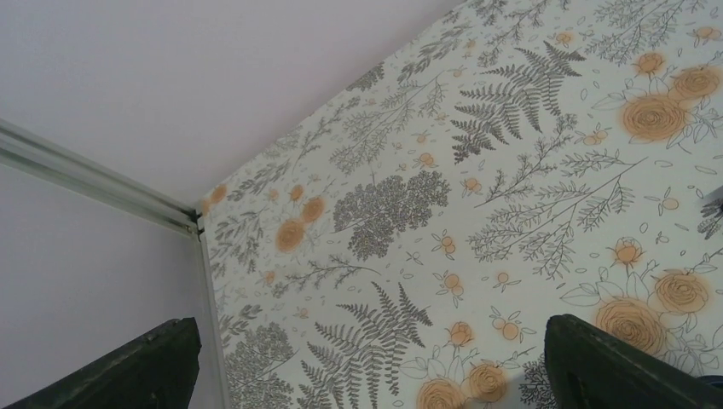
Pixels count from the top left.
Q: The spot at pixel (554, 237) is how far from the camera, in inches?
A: Approximately 11.7 inches.
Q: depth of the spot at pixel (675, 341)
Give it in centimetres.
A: 23.9 centimetres or so.
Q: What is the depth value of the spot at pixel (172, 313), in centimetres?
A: Depth: 43.1 centimetres.
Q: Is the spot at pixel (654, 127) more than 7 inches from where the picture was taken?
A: yes
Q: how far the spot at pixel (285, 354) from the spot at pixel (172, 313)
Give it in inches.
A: Just about 6.3 inches.
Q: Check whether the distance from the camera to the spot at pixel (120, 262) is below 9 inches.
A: no
